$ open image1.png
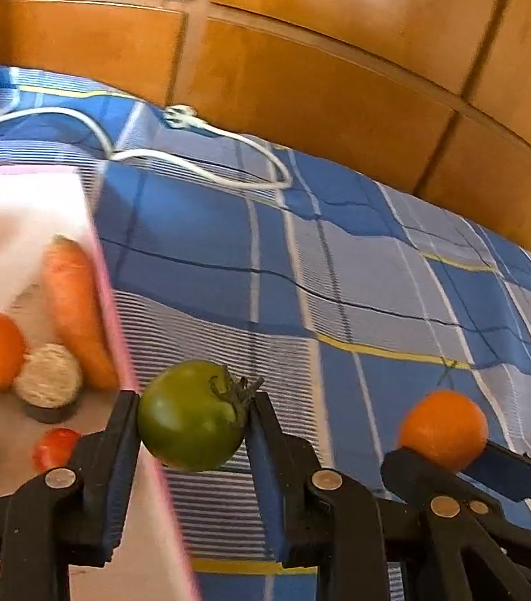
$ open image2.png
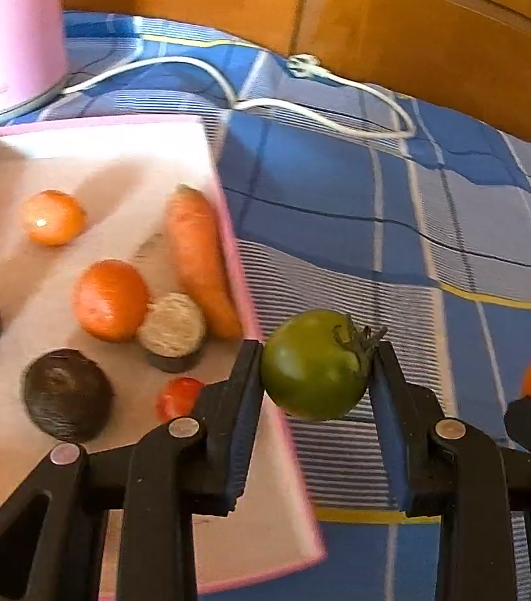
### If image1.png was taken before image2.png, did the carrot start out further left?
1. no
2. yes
2

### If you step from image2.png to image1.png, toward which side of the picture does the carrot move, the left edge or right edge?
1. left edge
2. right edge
1

